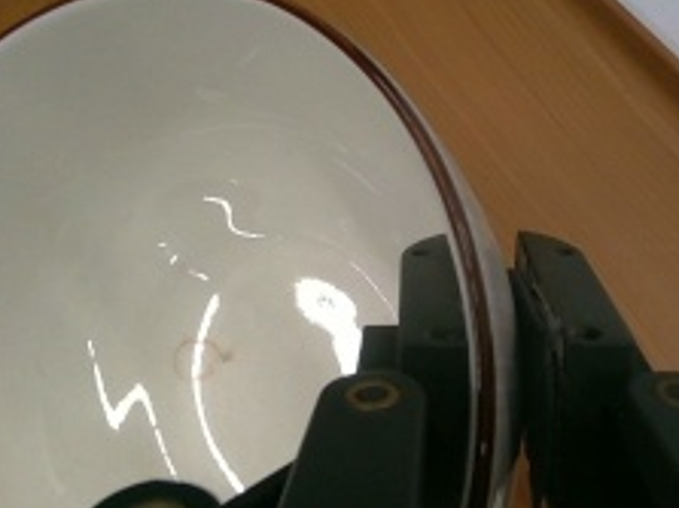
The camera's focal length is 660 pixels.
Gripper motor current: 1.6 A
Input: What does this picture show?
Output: A dark two-fingered gripper is holding the rim of a shiny, pale dish with a brown edge, above a wooden surface.
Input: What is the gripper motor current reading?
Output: The gripper motor current is 1.6 A.
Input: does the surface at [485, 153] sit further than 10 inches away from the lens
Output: no
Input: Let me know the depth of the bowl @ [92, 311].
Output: 6 inches
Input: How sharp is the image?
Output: Slightly blurry and low resolution
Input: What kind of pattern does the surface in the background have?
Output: Wood grain
